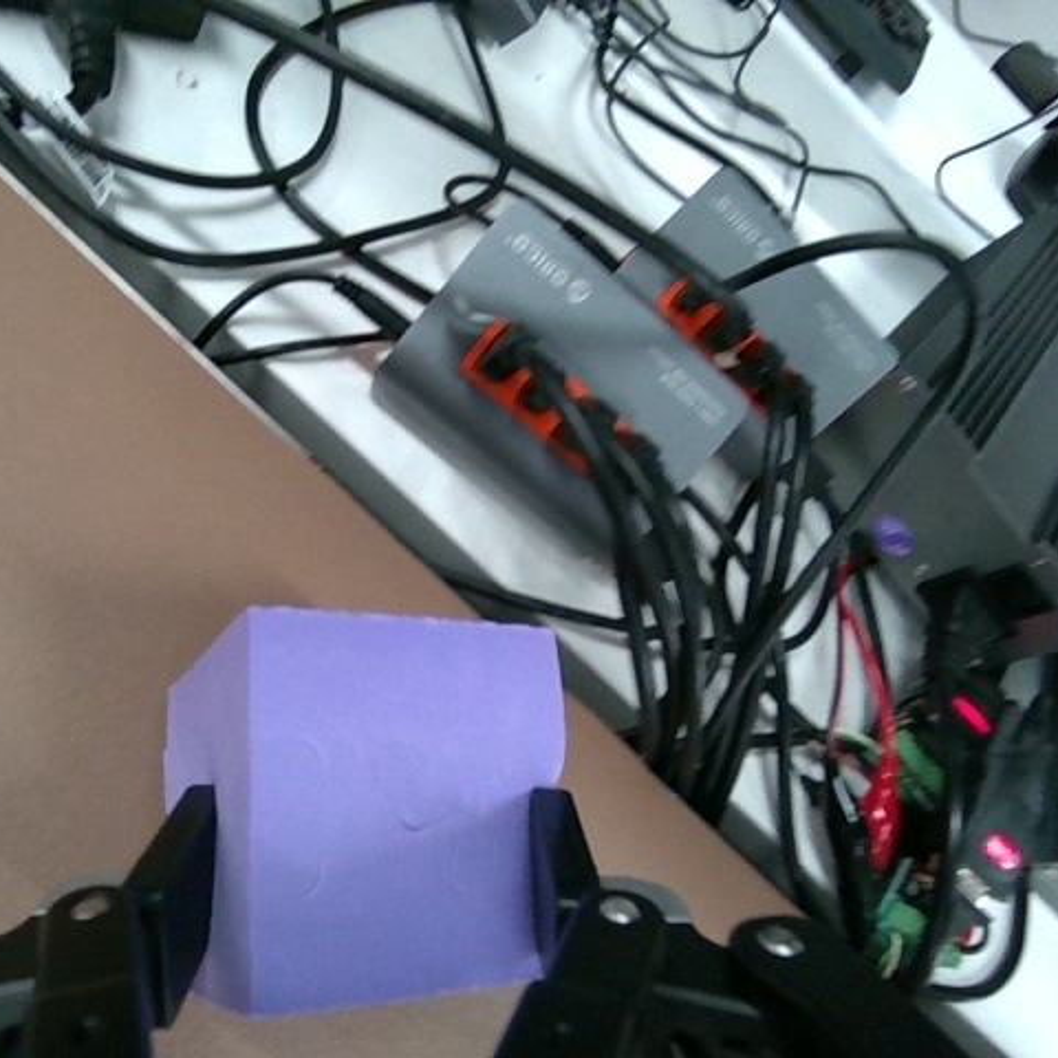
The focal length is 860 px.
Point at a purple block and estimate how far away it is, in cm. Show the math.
Position in the image: (371, 748)
Edges: (364, 616), (364, 1001)
Size in pixels = 1001 − 616 = 385 px
Physical size ≈ 6.0 cm
Depth = focal length × physical size / size in pixels = 860 × 6.0 / 385 = 13.4 cm
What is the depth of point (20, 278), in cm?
21.2
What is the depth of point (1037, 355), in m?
0.361
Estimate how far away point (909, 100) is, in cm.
56.0
